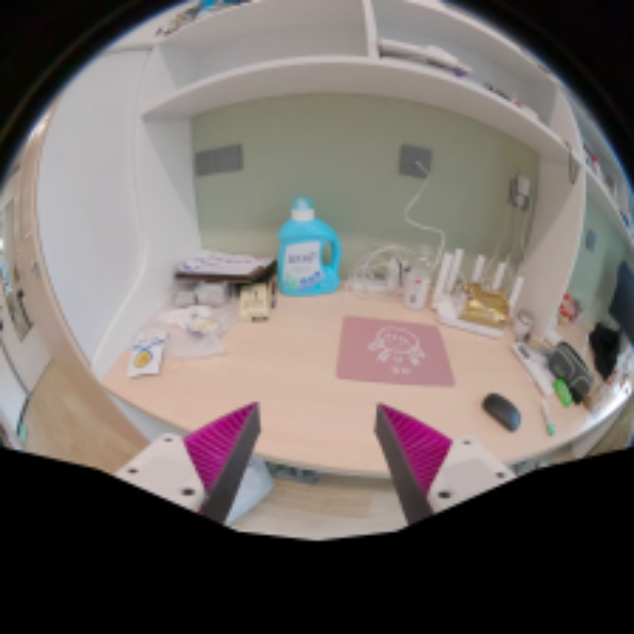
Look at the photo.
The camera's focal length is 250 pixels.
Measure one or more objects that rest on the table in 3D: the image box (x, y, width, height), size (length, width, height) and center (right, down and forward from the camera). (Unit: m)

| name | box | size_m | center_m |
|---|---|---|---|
| black computer mouse | [481, 393, 40, 37] | [0.106, 0.045, 0.032] | [0.379, 0.198, 0.363] |

